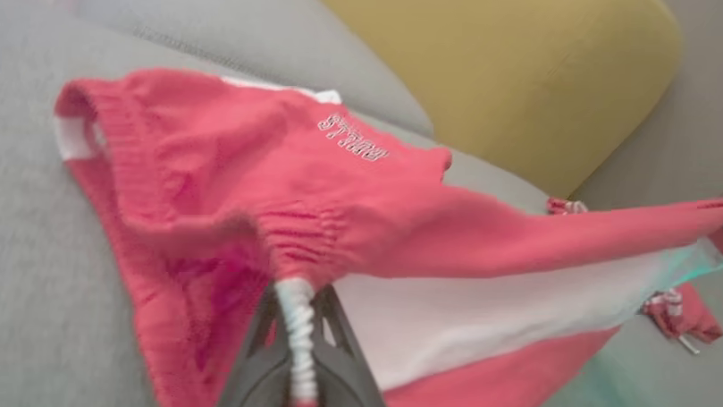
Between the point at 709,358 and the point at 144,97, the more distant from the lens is the point at 709,358.
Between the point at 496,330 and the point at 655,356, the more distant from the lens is the point at 655,356.
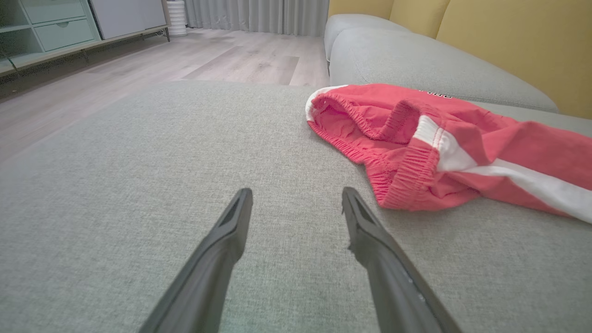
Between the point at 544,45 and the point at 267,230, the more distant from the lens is the point at 544,45.
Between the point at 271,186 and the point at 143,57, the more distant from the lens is the point at 143,57.
